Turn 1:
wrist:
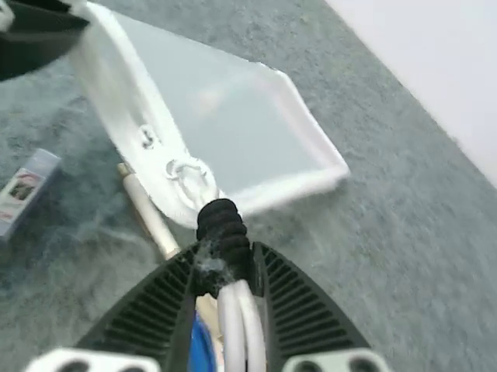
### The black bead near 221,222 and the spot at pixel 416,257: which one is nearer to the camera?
black bead near 221,222

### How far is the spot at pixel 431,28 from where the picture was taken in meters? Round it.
0.38

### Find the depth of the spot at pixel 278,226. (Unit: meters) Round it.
0.29

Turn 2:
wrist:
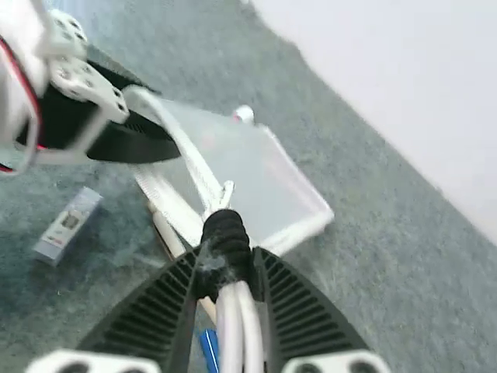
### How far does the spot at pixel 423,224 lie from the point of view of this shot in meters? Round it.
0.45

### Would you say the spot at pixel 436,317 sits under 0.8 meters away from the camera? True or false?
True.

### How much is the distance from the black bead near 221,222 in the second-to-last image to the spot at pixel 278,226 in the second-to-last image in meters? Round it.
0.16

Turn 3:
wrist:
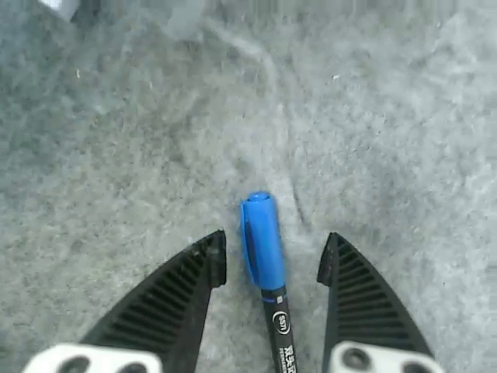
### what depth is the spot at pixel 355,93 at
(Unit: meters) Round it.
0.16

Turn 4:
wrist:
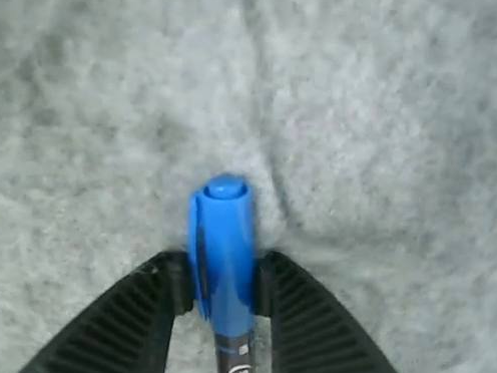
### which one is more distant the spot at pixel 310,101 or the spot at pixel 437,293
spot at pixel 437,293

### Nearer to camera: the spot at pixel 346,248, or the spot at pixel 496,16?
spot at pixel 496,16

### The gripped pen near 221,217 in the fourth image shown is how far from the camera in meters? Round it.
0.12

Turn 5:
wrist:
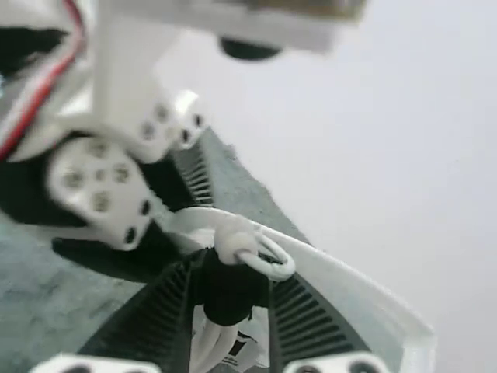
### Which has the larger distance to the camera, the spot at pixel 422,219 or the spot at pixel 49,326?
spot at pixel 422,219

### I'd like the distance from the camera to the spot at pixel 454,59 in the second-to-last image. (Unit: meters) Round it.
0.11

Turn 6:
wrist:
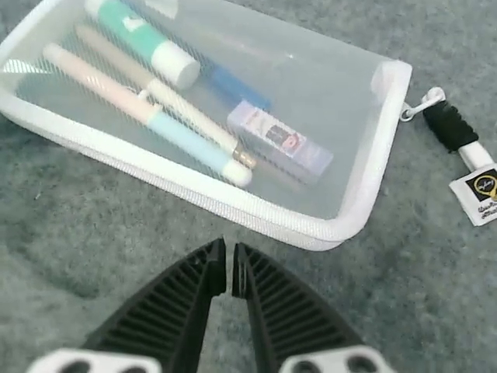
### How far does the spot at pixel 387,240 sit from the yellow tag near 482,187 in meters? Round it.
0.07

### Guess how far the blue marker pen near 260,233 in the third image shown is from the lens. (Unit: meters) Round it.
0.15

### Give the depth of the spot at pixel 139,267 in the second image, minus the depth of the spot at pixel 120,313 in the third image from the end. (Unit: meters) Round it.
0.17

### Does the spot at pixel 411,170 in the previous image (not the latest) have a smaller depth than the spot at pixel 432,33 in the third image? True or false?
False.

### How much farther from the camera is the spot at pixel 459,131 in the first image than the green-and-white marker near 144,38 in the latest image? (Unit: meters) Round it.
0.19

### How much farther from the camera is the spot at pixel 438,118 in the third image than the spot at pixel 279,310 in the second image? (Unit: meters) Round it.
0.07

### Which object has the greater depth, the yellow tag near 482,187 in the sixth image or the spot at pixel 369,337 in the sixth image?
yellow tag near 482,187 in the sixth image

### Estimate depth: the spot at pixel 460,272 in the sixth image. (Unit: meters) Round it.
0.19

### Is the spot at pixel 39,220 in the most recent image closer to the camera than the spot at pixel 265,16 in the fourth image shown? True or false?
False.

